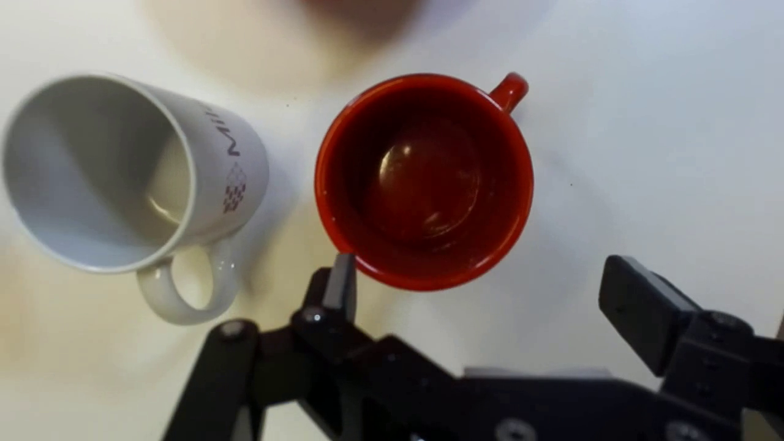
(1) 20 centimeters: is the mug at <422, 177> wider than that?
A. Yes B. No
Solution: B
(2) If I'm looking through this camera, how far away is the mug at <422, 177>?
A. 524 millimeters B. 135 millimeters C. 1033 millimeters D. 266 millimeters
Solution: D
